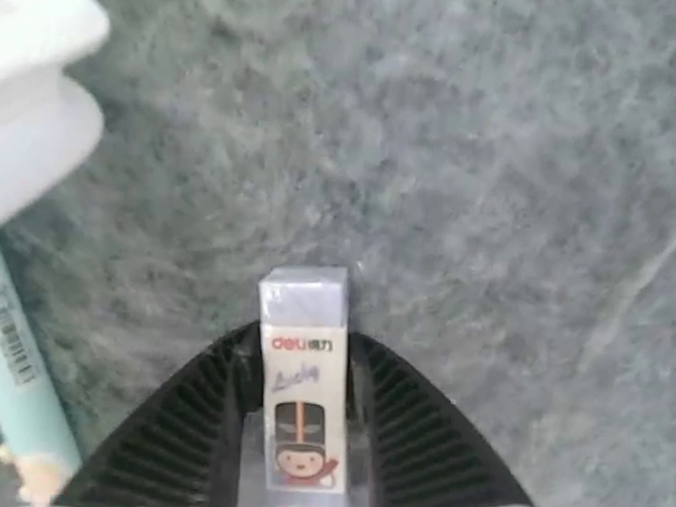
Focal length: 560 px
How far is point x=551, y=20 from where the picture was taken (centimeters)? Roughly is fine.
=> 11 centimeters or so.
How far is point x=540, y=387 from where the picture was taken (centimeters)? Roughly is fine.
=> 13 centimeters or so.
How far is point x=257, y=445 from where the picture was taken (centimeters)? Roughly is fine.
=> 13 centimeters or so.
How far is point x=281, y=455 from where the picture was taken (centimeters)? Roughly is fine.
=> 12 centimeters or so.
